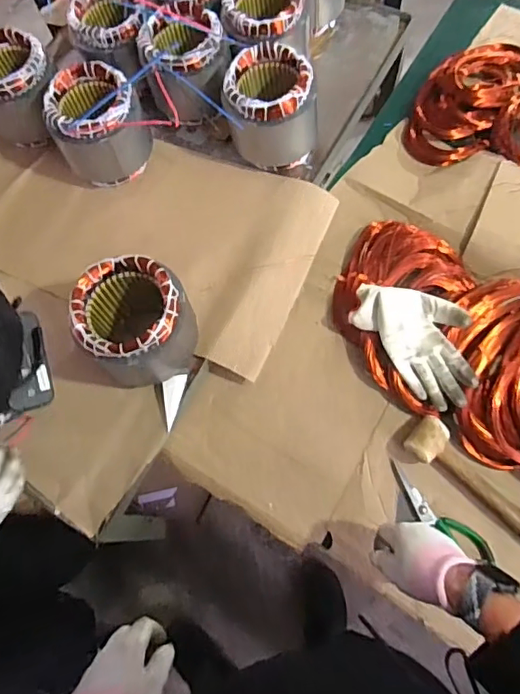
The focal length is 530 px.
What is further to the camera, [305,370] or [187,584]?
[187,584]

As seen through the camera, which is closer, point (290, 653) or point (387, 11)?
point (387, 11)

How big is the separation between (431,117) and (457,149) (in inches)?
3.25

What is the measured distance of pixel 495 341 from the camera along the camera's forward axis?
0.862 metres

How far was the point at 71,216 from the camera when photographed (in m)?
0.943

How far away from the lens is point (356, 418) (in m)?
0.828

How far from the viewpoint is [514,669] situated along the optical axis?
54.8 cm

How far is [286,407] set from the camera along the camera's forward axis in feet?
2.753

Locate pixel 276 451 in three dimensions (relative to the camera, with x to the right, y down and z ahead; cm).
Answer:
(2.5, 15.4, 82.4)

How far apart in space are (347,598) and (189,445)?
0.890 meters

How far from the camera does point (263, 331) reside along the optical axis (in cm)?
85.1

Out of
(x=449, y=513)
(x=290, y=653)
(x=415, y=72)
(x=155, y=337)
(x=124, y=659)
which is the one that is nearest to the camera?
(x=124, y=659)

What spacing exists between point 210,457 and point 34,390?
32.5 centimetres

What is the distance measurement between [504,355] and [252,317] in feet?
1.259

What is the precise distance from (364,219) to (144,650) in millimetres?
702

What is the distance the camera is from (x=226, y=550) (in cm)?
151.8

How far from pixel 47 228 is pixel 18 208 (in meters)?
0.082

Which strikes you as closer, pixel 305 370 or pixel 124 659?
pixel 124 659

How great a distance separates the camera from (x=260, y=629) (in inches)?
59.80

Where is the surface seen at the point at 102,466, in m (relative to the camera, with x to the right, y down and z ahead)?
(-0.228, 0.169, 0.793)

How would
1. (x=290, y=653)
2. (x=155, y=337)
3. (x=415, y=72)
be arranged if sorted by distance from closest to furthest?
(x=155, y=337) < (x=415, y=72) < (x=290, y=653)

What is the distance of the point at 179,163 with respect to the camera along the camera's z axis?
948mm

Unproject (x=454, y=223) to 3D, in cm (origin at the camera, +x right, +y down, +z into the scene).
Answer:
(32.9, -21.0, 87.4)
